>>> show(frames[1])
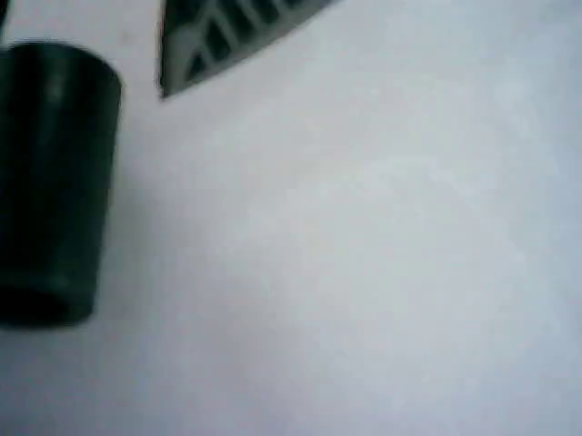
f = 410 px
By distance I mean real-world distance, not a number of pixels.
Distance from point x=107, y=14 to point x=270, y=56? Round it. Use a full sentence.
Point x=107, y=14 lies at a distance from point x=270, y=56 of about 6 cm.

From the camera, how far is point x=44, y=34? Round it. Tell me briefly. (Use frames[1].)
Point x=44, y=34 is at a depth of 14 cm.

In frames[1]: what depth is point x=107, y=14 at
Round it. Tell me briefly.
From the lens, point x=107, y=14 is about 14 cm away.

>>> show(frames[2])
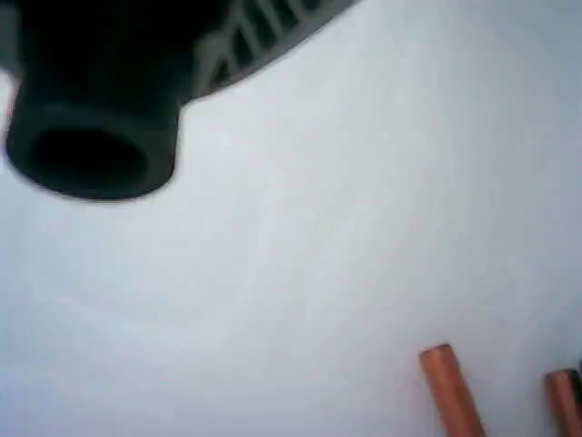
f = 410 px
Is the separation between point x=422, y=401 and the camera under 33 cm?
Yes.

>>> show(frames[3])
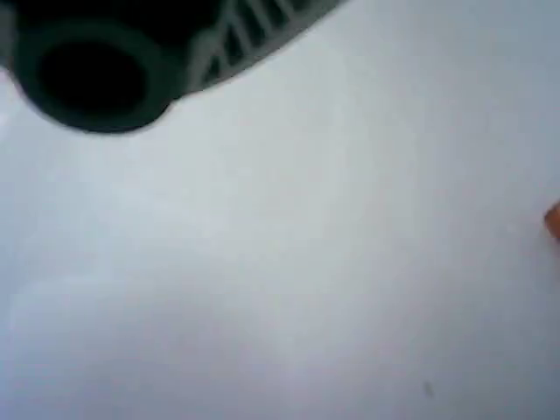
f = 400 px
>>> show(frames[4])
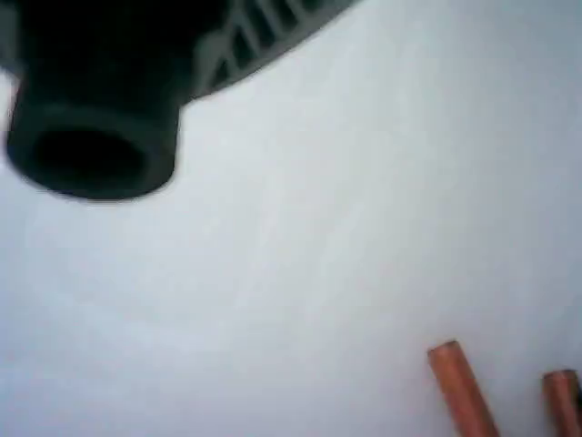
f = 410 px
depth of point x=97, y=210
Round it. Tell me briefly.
Point x=97, y=210 sits 24 cm from the camera.

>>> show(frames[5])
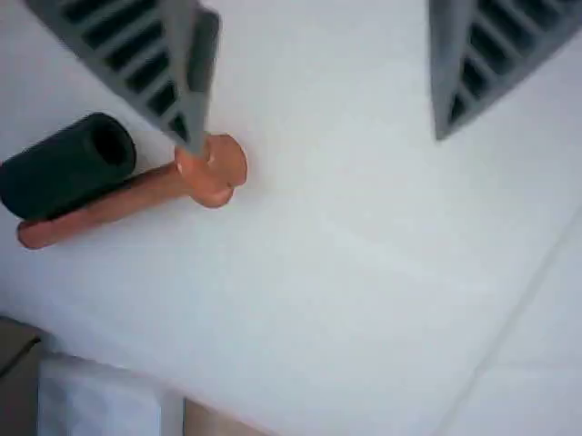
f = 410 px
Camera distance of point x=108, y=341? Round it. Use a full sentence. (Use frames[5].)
From where the picture was taken, point x=108, y=341 is about 18 cm away.

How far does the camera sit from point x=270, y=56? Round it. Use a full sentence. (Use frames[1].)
The estimated depth of point x=270, y=56 from the camera is 14 cm.

